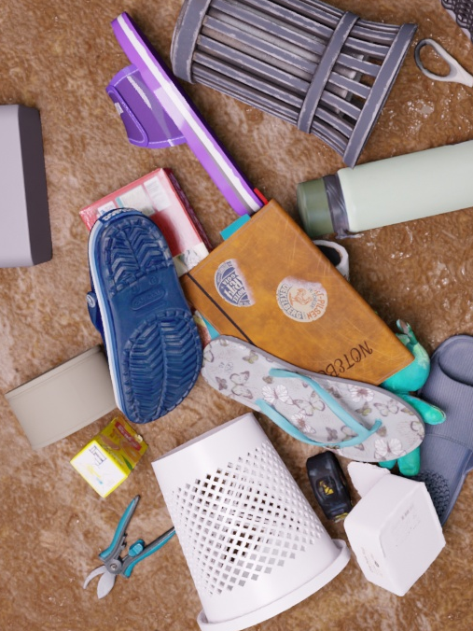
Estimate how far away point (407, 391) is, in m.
0.960
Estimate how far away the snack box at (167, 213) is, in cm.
102.0
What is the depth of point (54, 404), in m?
0.978
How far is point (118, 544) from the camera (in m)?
1.091
